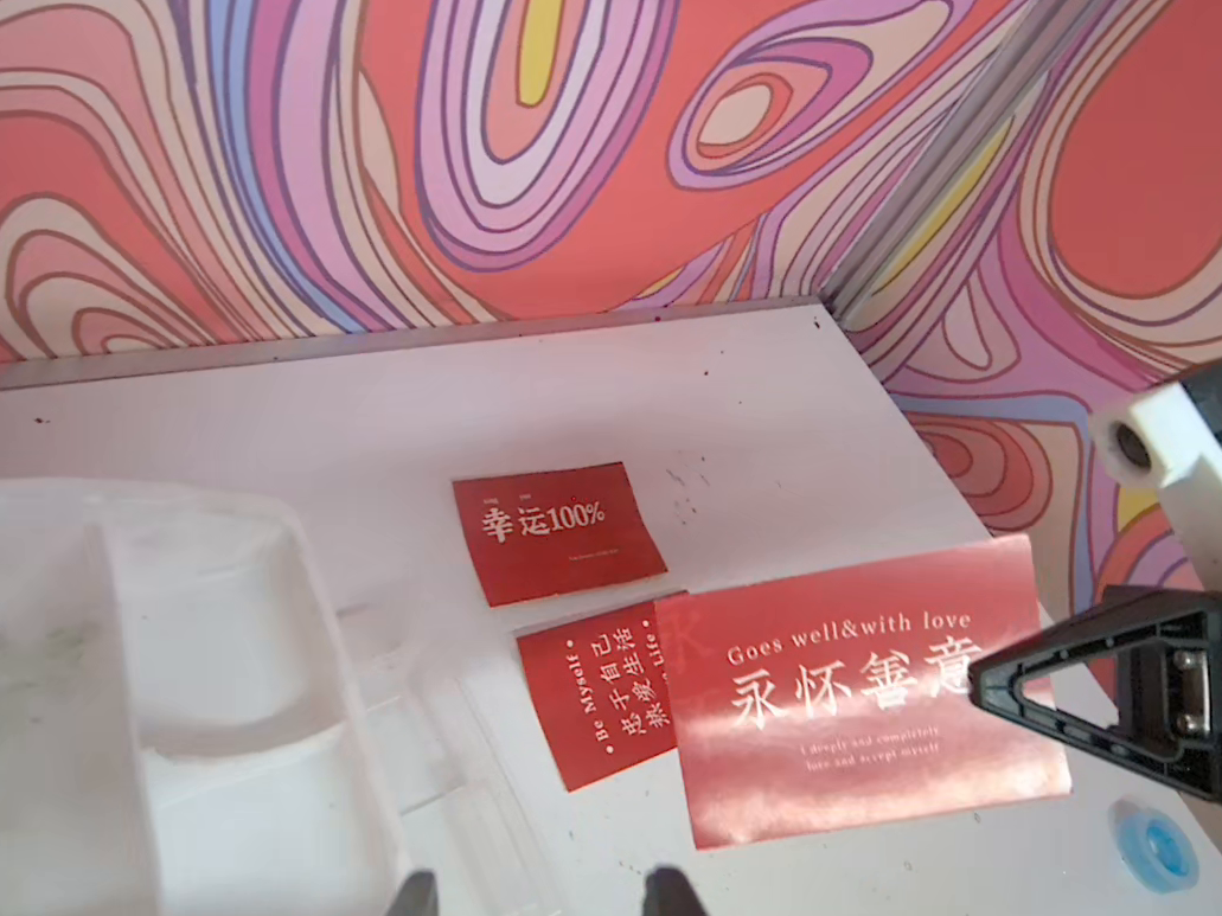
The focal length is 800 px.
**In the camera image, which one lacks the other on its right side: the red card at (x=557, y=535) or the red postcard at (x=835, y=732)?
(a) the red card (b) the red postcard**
(b) the red postcard

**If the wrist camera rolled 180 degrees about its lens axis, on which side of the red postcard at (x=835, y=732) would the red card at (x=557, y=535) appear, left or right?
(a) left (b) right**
(b) right

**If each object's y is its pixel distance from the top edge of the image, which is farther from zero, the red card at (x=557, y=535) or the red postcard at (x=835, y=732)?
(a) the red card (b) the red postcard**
(b) the red postcard

